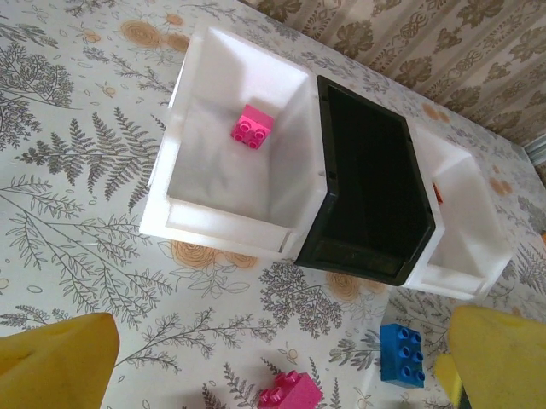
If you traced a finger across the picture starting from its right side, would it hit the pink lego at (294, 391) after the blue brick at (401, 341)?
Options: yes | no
yes
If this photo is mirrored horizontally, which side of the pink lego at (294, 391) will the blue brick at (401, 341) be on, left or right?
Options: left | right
left
